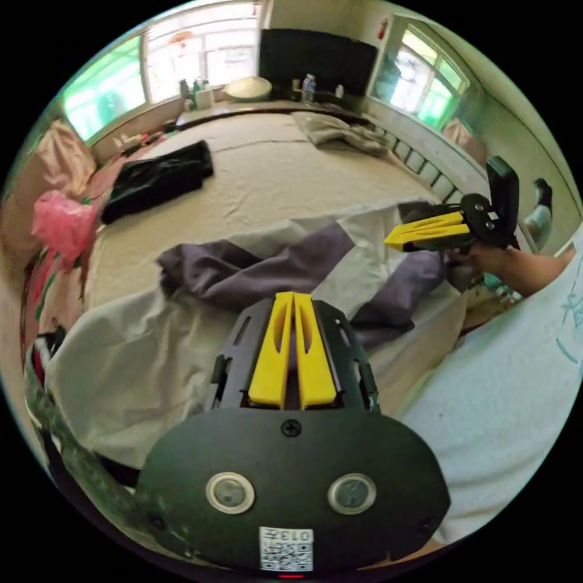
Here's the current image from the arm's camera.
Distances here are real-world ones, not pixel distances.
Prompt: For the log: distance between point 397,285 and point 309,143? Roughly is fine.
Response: ~65 centimetres.

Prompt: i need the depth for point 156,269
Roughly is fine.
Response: ~26 centimetres.

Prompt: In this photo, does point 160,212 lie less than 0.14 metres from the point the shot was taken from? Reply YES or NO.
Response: NO.

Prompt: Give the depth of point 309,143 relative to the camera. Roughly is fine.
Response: ~51 centimetres.

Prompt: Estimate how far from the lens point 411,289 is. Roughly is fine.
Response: ~25 centimetres.

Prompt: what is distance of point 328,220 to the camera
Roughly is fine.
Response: ~31 centimetres.

